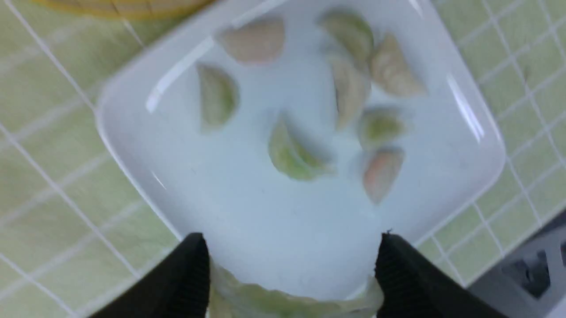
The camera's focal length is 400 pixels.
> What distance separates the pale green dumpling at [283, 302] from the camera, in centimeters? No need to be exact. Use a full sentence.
The pale green dumpling at [283, 302] sits 12 centimeters from the camera.
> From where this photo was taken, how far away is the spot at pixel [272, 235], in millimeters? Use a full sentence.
In this image, the depth of the spot at pixel [272, 235] is roughly 285 millimeters.
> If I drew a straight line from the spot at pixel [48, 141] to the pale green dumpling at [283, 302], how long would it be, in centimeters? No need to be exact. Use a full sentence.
Taking depth into account, the spot at pixel [48, 141] and the pale green dumpling at [283, 302] are 20 centimeters apart.
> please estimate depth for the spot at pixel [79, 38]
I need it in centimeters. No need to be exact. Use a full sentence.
Relative to the camera, the spot at pixel [79, 38] sits at a depth of 24 centimeters.
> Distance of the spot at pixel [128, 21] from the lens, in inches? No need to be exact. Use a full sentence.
The distance from the camera to the spot at pixel [128, 21] is 10 inches.
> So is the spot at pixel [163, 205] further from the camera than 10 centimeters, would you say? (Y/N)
Y
